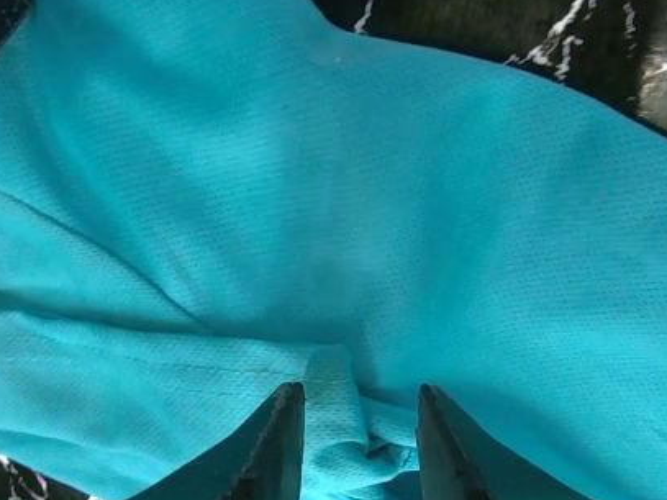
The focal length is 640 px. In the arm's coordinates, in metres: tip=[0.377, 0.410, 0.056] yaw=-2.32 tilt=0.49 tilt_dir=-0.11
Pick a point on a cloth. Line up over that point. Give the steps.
Cloth: pixel (362, 463)
Going straight down, the gripper lands at: (388, 343)
Error right in the image ≈ -0.002 m
Error up in the image ≈ -0.026 m
Image right, in the arm's axes = (cos(yaw), sin(yaw)) = (cos(-2.32), sin(-2.32)) = (-0.681, -0.732)
Image up, in the arm's axes = (-sin(yaw), cos(yaw)) = (0.732, -0.681)
Move = error right * image right + error up * image up = -0.002 * (-0.681, -0.732) + (-0.026) * (0.732, -0.681) = (-0.018, 0.019) m
New position = tip + move = (0.377, 0.410) + (-0.018, 0.019) = (0.359, 0.429) m
Distance to move = sqrt((-0.018)^2 + 0.019^2) = 0.026 m
Lined up before the move (within 0.02 m)? 0.026 >= 0.02, so no
